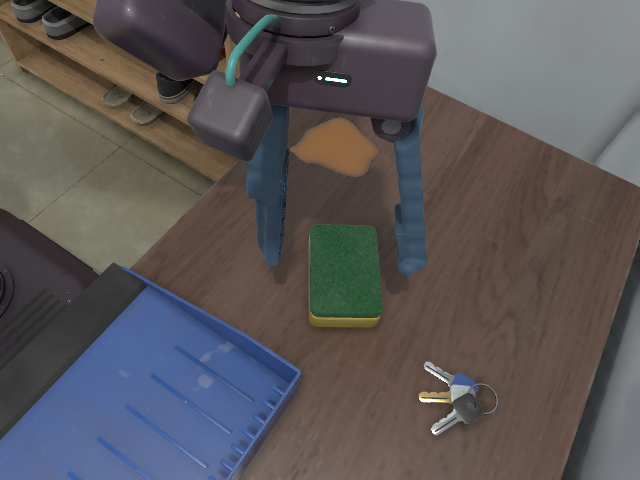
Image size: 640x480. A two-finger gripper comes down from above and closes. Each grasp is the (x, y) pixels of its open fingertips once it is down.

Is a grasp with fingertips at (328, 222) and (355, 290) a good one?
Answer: No

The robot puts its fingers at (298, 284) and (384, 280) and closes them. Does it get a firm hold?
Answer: Yes

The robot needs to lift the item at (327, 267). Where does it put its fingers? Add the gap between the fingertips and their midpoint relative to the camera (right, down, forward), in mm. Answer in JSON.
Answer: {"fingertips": [[297, 277], [386, 280]], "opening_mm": 87, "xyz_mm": [21, 37, 469]}

